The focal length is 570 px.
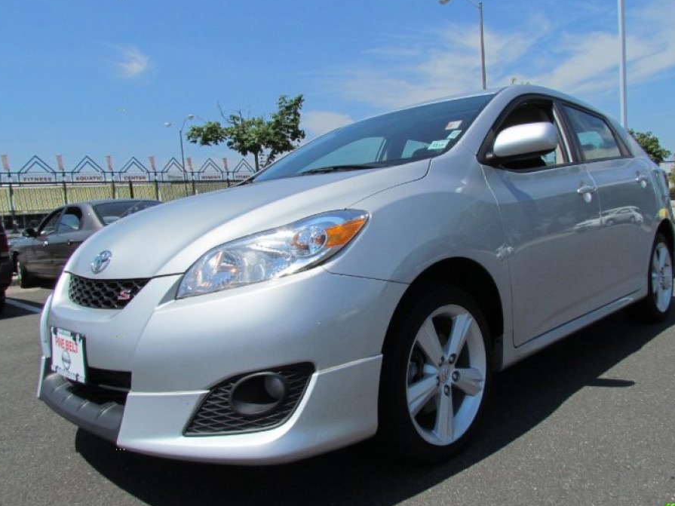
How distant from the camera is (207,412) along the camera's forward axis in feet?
6.19

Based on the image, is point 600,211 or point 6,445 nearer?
point 6,445

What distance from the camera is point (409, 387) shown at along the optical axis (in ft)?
7.12

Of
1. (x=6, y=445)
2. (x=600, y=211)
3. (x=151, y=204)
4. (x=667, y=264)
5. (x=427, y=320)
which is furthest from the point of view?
(x=151, y=204)

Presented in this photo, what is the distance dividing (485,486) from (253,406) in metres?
0.94

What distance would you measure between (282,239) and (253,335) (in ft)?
1.16

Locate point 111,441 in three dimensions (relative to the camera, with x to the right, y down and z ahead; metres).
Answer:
(-0.77, 0.65, 1.99)

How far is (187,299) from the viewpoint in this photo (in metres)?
1.95

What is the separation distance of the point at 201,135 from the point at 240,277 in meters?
24.5

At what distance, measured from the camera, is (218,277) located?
6.44 feet

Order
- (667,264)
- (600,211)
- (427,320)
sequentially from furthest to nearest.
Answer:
(667,264) > (600,211) > (427,320)

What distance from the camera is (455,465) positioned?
2305mm

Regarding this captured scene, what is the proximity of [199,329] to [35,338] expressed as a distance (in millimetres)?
4317

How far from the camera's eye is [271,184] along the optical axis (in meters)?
2.73

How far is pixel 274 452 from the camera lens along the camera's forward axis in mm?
1826

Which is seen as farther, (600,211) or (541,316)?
(600,211)

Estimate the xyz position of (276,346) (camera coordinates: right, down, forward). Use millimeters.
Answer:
(-195, 299, 1840)

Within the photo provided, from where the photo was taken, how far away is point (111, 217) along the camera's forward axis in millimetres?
8163

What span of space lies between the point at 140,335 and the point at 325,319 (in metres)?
0.63

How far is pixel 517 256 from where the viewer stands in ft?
8.69

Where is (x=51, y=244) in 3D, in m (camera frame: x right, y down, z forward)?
(-4.24, -0.12, 8.60)

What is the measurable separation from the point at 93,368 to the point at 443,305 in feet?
4.40

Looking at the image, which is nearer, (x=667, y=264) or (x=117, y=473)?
(x=117, y=473)
